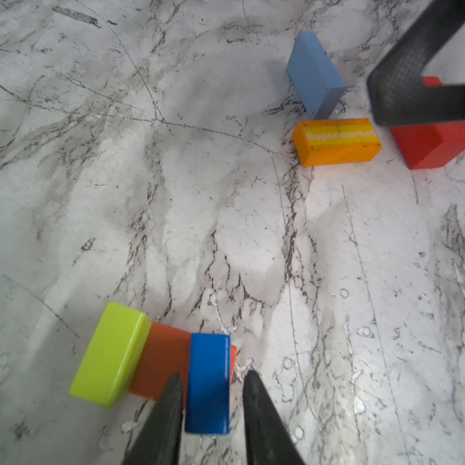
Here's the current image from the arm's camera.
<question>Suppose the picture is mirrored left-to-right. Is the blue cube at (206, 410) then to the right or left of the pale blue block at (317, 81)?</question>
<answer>right</answer>
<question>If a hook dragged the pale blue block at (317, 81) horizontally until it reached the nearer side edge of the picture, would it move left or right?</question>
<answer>right</answer>
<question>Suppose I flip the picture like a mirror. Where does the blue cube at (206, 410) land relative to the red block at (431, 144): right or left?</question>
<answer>right</answer>
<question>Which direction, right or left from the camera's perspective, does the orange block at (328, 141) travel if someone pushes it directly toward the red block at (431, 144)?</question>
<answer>right</answer>
